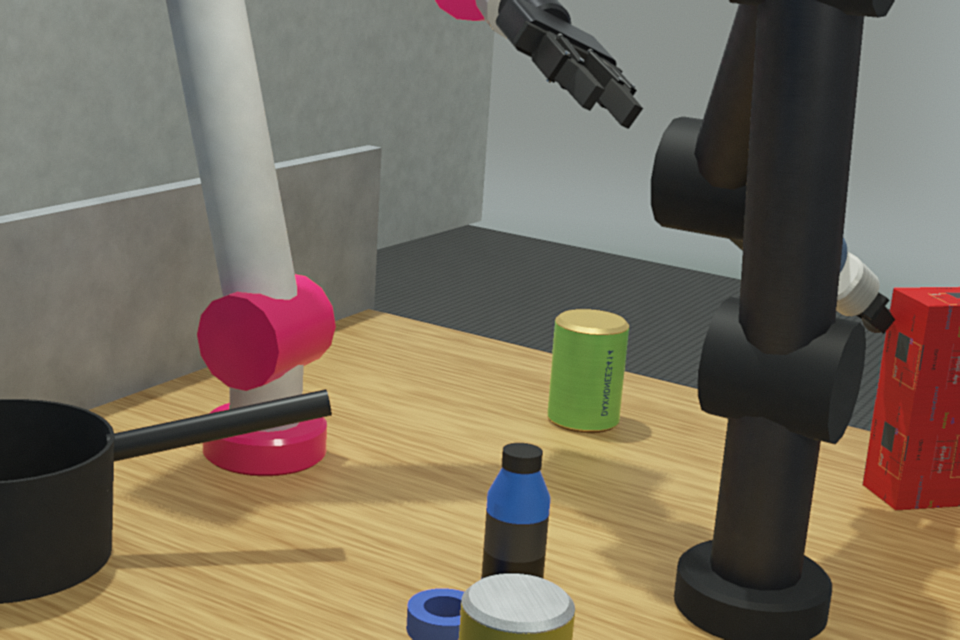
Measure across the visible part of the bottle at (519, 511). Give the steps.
Actual span ~ 4.6 cm
Edge pixels: (486, 509), (548, 514)
Span in pixels = sqrt((548 - 486)**2 + (514 - 509)**2) = 62 px
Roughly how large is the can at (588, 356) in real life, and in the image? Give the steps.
Actual span ~ 12.4 cm
Edge pixels: (582, 432), (593, 310)
Span in pixels = sqrt((593 - 582)**2 + (432 - 310)**2) = 122 px
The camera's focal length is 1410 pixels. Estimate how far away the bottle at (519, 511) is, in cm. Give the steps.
Depth = focal length * actual span / span in pixels = 1410 * 4.6 / 62 = 104.6 cm
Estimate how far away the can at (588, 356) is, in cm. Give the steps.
Depth = focal length * actual span / span in pixels = 1410 * 12.4 / 122 = 143.3 cm
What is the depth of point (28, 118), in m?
4.180
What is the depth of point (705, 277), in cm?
573.9
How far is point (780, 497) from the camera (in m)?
1.011
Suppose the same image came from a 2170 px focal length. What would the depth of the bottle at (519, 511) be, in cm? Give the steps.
Depth = focal length * actual span / span in pixels = 2170 * 4.6 / 62 = 161.0 cm
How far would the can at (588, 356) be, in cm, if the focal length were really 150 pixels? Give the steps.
Depth = focal length * actual span / span in pixels = 150 * 12.4 / 122 = 15.2 cm
